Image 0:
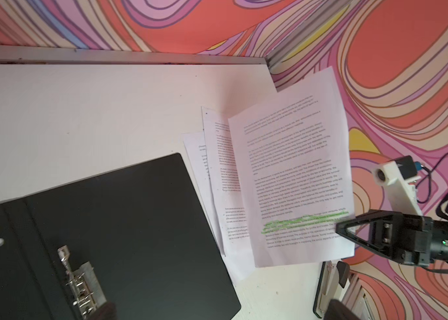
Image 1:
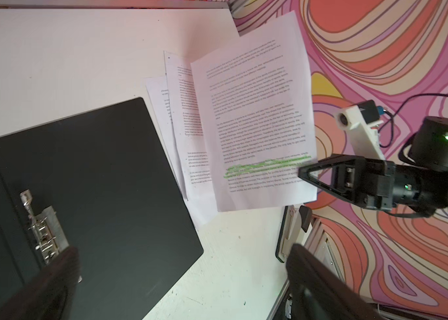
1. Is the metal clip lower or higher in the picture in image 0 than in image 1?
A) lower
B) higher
A
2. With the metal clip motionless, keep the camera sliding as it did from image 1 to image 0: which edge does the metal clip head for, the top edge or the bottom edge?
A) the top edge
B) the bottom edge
B
